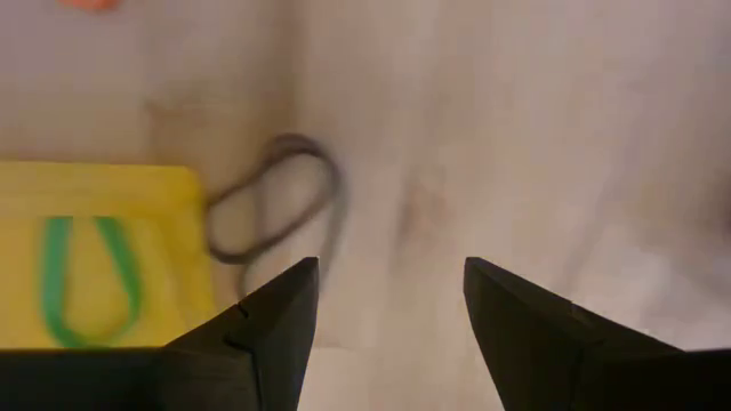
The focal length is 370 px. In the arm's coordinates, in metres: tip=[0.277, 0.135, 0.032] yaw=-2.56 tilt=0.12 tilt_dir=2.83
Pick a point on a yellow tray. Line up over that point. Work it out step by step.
Yellow tray: pixel (145, 194)
Where the gripper would land: (381, 208)
Gap right in the image ≈ -0.085 m
Gap up in the image ≈ 0.011 m
Image right, in the arm's axes = (cos(yaw), sin(yaw)) = (cos(-2.56), sin(-2.56)) = (-0.836, -0.549)
Image up, in the arm's axes = (-sin(yaw), cos(yaw)) = (0.549, -0.836)
Move = gap right × image right + gap up × image up = -0.085 × (-0.836, -0.549) + 0.011 × (0.549, -0.836) = (0.077, 0.037) m
New position = tip + move = (0.277, 0.135) + (0.077, 0.037) = (0.354, 0.172) m
Length of the move = √(0.077² + 0.037²) = 0.085 m
Lined up before moving (within 0.02 m)? 0.085 ≥ 0.02, so no
